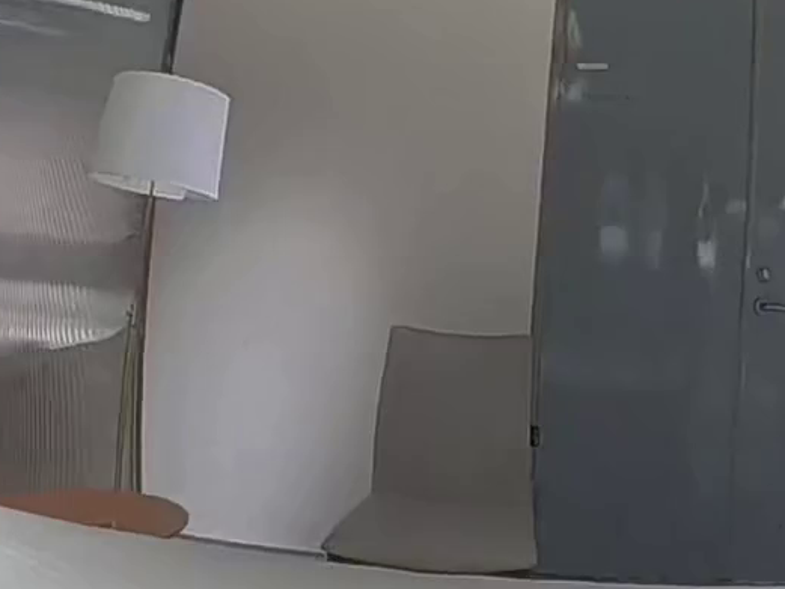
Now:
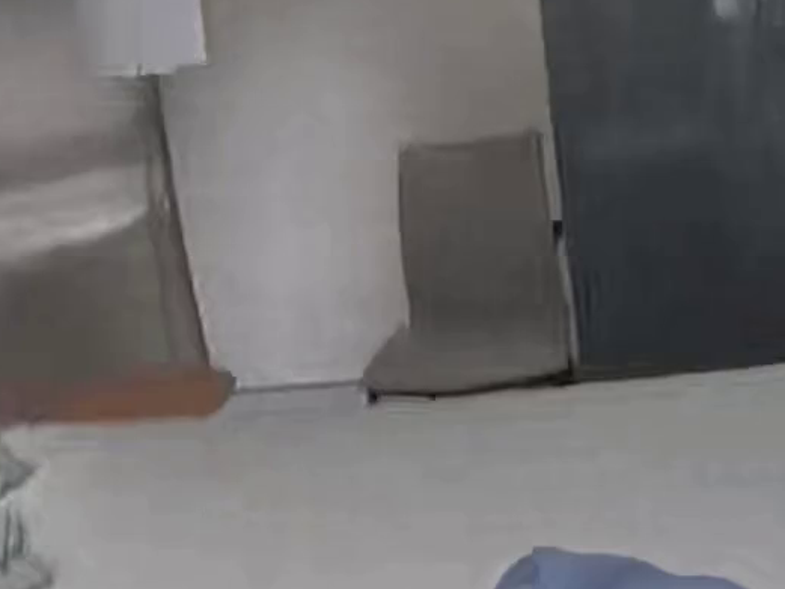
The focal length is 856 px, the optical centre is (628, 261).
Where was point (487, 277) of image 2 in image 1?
[463, 466]
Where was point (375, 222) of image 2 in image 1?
[339, 401]
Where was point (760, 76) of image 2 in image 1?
[736, 324]
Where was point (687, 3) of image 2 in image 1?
[678, 247]
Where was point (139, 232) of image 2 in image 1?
[106, 356]
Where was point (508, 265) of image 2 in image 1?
[485, 459]
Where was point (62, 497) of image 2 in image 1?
[20, 579]
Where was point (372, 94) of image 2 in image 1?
[361, 275]
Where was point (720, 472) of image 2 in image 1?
out of view
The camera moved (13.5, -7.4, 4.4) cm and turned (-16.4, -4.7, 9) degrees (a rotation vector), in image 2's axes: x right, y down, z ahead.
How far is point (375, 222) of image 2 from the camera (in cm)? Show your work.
Same point in image 1: (339, 401)
Lens distortion: too large to triangulate
Estimated depth ≈ 282.7 cm
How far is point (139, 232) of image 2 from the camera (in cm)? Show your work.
Same point in image 1: (106, 356)
Lens distortion: too large to triangulate
Estimated depth ≈ 250.2 cm
